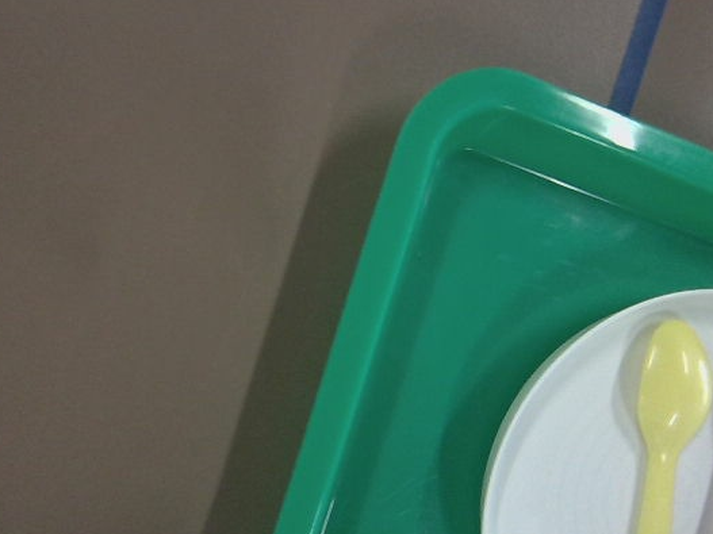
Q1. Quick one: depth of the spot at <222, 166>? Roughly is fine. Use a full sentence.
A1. The spot at <222, 166> sits 25 centimeters from the camera.

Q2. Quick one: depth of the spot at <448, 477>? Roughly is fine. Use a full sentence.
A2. The spot at <448, 477> sits 26 centimeters from the camera.

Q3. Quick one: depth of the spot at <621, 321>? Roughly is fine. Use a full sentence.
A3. The spot at <621, 321> sits 25 centimeters from the camera.

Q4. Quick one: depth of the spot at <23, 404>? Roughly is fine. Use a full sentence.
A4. The spot at <23, 404> sits 24 centimeters from the camera.

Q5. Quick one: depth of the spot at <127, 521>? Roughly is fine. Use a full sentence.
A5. The spot at <127, 521> sits 25 centimeters from the camera.

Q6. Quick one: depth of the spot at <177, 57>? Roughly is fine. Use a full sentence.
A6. The spot at <177, 57> sits 25 centimeters from the camera.

